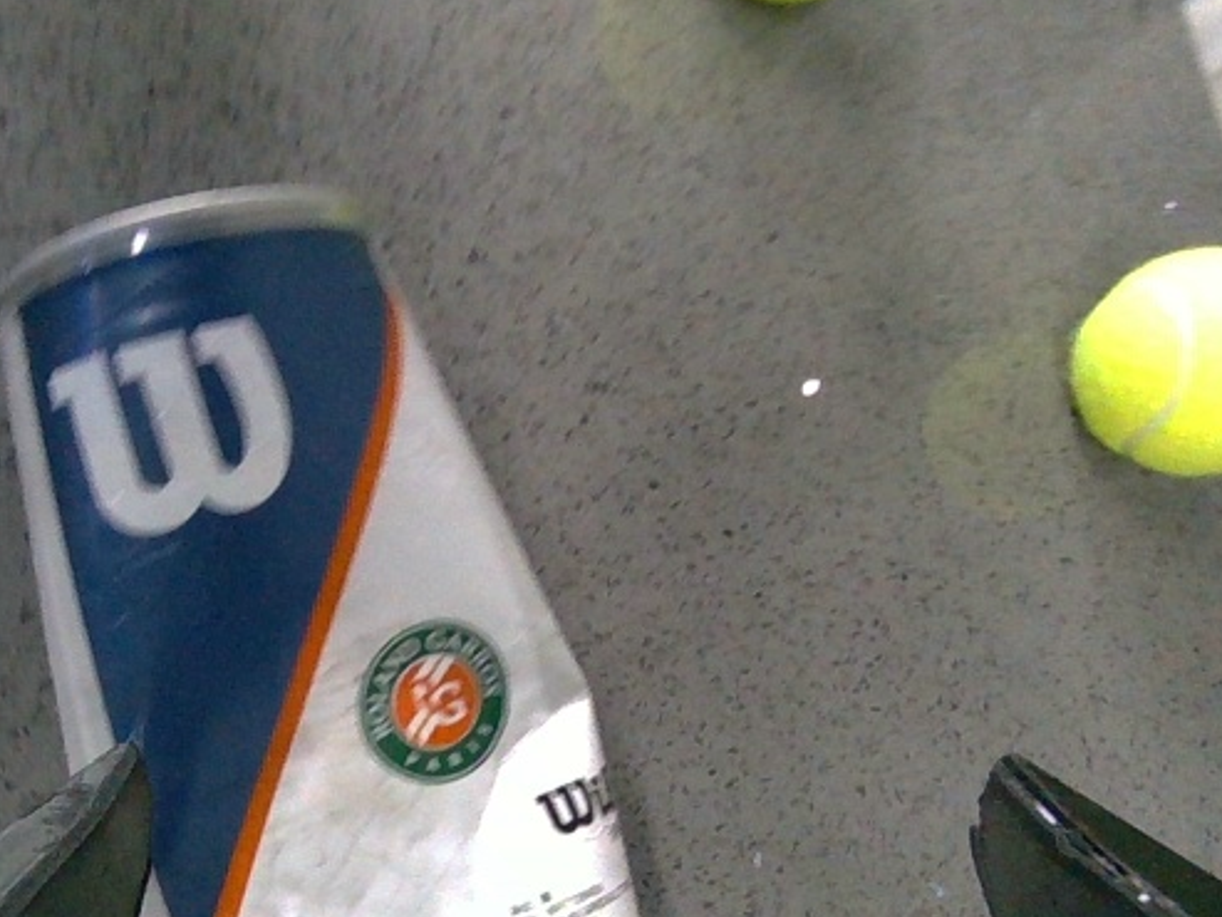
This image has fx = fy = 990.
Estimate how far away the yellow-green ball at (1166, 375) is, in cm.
30.2
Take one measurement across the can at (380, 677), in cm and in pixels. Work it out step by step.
True span ≈ 8.7 cm
Endpoints: (65, 745), (561, 639)
Span in the image = √((561 - 65)² + (745 - 639)²) = 507 px
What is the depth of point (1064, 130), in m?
0.361
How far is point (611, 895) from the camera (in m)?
0.172
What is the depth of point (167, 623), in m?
0.145
